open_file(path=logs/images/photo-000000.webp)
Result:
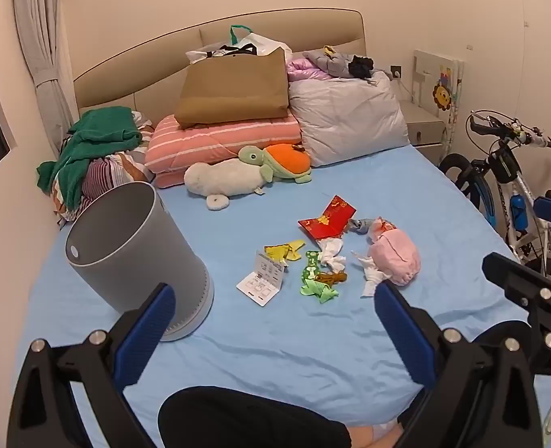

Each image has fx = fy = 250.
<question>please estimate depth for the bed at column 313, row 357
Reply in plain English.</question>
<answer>Approximately 17.4 in.</answer>
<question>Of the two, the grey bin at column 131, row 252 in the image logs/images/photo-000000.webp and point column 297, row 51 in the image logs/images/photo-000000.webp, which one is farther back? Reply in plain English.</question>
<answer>My answer is point column 297, row 51 in the image logs/images/photo-000000.webp.</answer>
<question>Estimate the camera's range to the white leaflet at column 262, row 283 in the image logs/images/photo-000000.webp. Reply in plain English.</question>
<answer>About 23.0 in from the camera.</answer>
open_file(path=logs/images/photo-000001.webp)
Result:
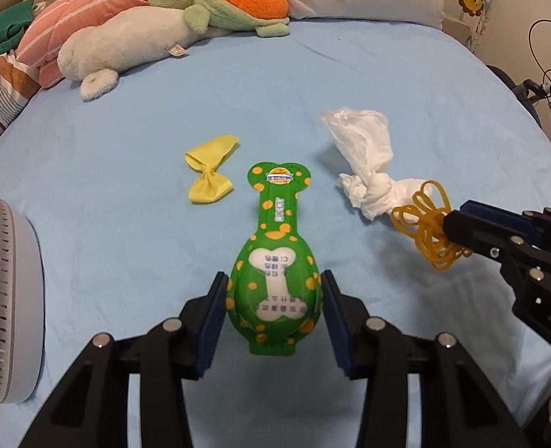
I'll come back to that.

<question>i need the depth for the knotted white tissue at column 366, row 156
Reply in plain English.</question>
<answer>Maybe 6.9 in.</answer>
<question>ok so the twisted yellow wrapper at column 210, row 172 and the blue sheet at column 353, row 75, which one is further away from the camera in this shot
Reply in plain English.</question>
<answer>The blue sheet lies farther out.</answer>
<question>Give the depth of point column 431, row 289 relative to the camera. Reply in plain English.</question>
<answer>Its depth is about 6.3 in.</answer>
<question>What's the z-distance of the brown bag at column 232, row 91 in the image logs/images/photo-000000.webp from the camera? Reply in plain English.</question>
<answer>That's 31.3 in.</answer>
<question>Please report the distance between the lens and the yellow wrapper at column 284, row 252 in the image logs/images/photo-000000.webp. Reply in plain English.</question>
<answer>It's roughly 24.3 in from the lens.</answer>
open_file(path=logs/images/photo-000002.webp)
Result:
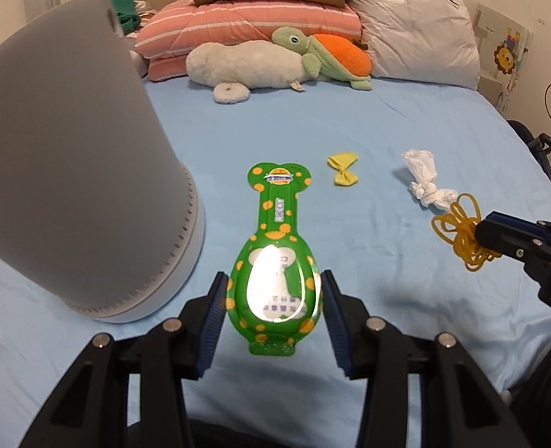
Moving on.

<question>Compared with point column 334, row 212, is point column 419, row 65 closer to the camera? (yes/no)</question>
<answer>no</answer>
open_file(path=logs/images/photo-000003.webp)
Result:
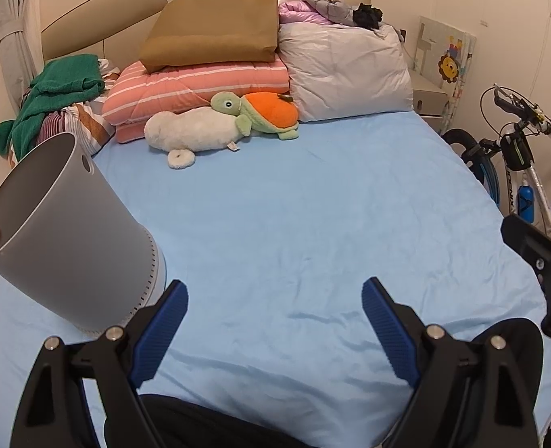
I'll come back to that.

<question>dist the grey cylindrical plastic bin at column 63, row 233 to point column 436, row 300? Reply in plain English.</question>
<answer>Around 22.5 in.</answer>
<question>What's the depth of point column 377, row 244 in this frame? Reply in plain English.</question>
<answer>17.9 in, roughly.</answer>
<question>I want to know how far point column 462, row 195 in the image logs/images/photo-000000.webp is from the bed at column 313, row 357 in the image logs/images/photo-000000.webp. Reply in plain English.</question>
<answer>It's about 29.4 in.</answer>
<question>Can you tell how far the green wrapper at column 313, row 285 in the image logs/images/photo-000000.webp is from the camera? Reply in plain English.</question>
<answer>Approximately 21.3 in.</answer>
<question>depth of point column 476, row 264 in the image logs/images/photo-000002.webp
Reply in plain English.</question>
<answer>About 4.8 in.</answer>
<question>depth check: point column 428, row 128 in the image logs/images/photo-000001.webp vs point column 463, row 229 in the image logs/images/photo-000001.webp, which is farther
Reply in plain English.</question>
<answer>Point column 428, row 128 in the image logs/images/photo-000001.webp is the farther one.</answer>
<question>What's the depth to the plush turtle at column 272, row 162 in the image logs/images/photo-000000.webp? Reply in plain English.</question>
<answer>Approximately 32.1 in.</answer>
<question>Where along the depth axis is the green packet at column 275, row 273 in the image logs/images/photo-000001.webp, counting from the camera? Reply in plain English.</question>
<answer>I'd say 4.4 in.</answer>
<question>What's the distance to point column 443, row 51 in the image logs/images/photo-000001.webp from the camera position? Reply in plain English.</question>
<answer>About 13.4 in from the camera.</answer>
